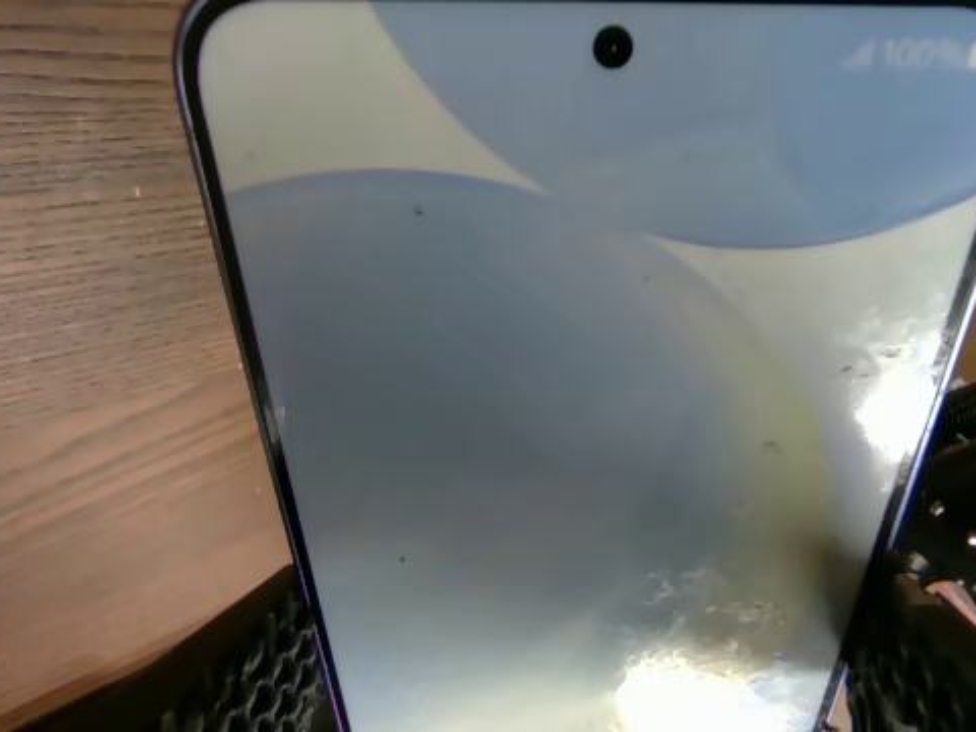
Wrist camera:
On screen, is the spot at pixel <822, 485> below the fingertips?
No

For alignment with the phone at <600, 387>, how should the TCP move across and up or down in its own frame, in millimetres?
Right 5 millimeters; up 38 millimeters

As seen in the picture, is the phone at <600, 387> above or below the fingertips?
Above

